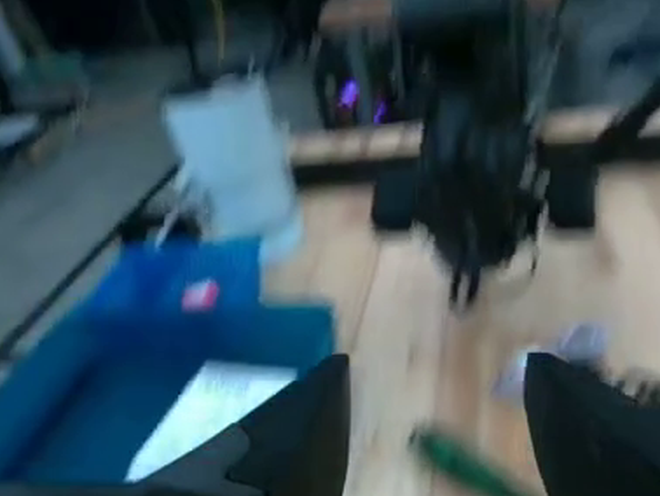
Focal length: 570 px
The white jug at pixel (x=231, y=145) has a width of 11 centimeters.
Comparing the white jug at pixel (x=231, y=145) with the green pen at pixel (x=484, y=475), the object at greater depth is the white jug.
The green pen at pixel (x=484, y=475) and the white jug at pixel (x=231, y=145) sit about 40 centimeters from each other.
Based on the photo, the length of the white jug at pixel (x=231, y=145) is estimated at 20 centimeters.
